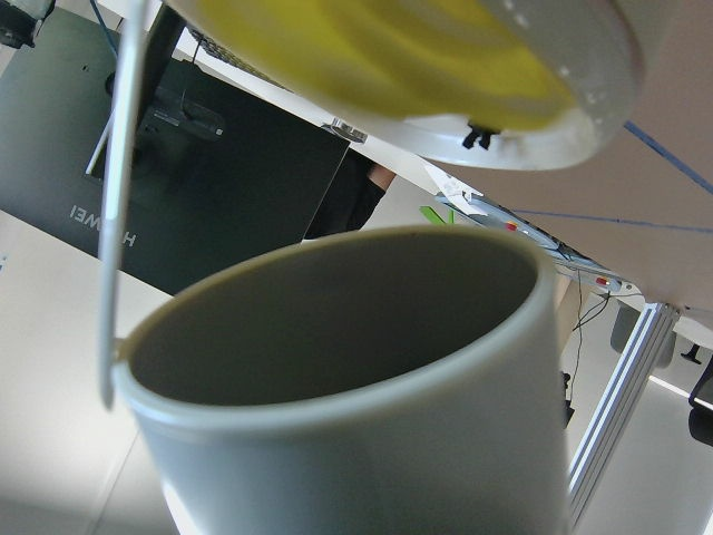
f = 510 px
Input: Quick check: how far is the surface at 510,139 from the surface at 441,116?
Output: Close to 0.035 metres.
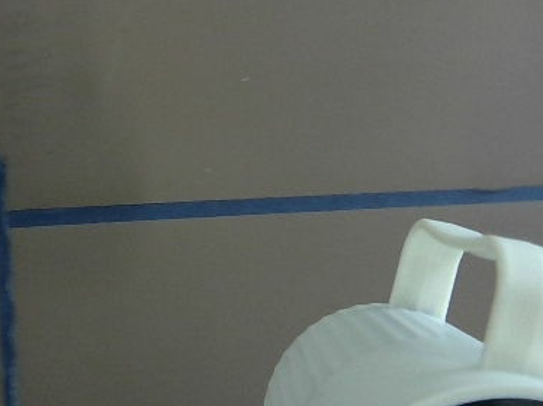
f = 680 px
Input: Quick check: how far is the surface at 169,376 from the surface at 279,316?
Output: Close to 0.072 metres.
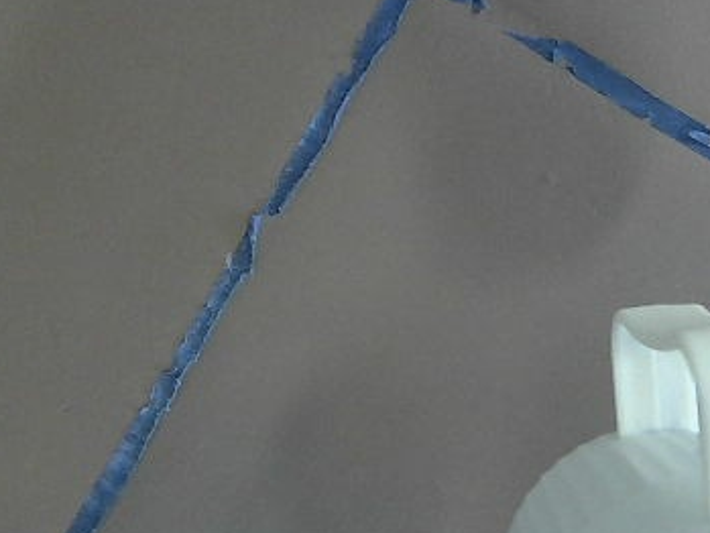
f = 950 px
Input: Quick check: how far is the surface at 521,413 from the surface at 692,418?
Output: Close to 0.161 metres.
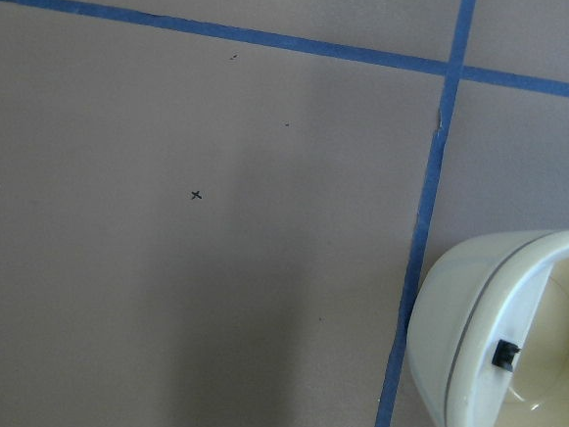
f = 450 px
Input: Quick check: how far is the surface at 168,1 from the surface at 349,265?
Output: Close to 0.242 metres.
